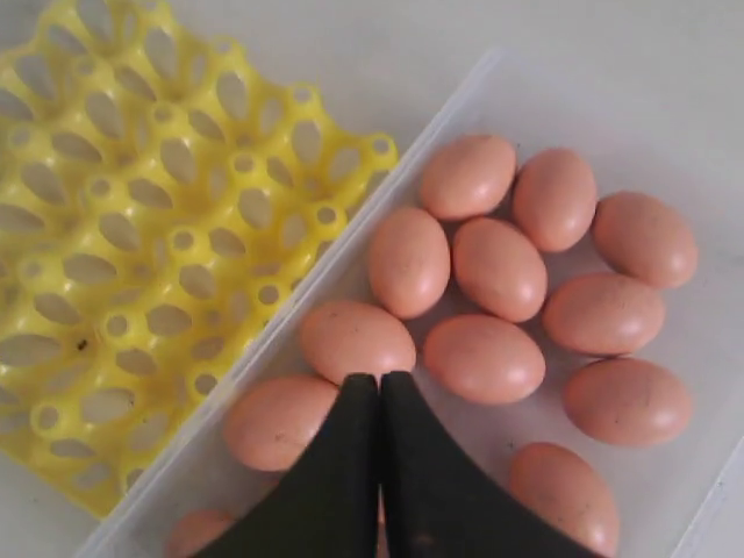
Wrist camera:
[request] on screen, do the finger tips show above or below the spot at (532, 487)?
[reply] Above
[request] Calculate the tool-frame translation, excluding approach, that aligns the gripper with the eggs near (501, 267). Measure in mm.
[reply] 63 millimeters to the right, 27 millimeters down
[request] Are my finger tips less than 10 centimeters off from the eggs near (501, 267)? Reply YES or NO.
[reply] NO
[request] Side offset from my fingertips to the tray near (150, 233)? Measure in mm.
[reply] 110 millimeters to the left
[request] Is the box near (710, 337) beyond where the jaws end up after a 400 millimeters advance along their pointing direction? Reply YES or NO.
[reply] NO
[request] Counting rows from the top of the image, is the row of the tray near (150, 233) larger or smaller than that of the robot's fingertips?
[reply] Smaller
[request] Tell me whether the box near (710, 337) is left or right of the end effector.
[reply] Right
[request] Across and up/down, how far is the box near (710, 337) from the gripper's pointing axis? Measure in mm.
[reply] 191 millimeters to the right, 82 millimeters down
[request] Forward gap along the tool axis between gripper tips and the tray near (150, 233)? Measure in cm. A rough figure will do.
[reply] 18 centimeters
